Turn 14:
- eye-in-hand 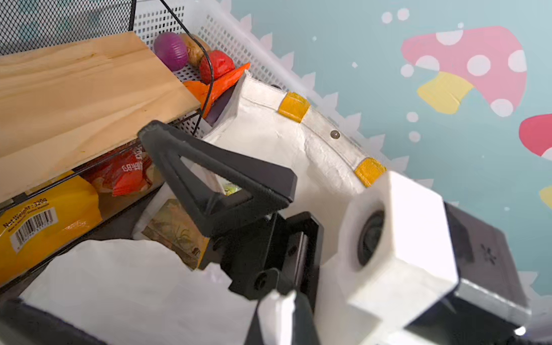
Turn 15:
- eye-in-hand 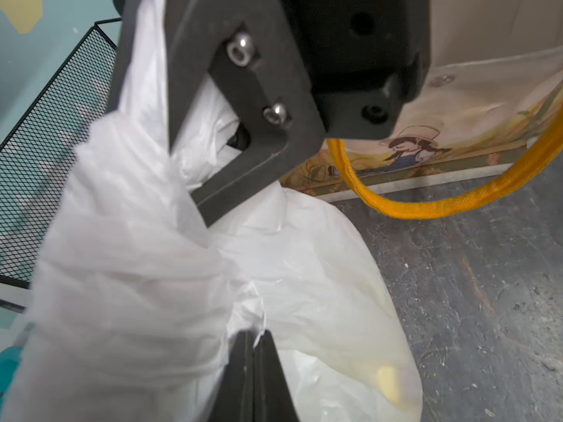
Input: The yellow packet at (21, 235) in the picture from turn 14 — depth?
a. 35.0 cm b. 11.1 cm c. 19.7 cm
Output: a.
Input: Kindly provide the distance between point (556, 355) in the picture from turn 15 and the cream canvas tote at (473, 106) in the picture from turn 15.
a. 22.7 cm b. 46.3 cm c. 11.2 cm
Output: a.
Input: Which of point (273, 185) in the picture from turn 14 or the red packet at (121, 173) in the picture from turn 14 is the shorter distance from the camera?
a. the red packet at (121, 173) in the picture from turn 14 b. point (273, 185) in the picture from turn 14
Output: b.
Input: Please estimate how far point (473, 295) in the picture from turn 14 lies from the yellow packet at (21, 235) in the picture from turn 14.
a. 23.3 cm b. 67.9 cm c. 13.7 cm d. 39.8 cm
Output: d.
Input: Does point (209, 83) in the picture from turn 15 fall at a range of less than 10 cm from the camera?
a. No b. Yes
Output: b.
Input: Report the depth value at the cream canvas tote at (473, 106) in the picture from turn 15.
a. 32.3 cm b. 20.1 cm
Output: b.
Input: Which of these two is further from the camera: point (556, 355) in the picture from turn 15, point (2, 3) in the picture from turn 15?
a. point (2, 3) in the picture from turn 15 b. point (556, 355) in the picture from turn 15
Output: a.
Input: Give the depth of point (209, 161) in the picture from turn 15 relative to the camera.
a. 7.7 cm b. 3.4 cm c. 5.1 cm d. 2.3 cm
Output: a.
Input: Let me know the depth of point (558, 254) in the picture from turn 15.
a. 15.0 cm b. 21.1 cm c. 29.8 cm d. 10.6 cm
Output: c.
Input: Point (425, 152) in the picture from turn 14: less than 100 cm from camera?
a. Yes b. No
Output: a.
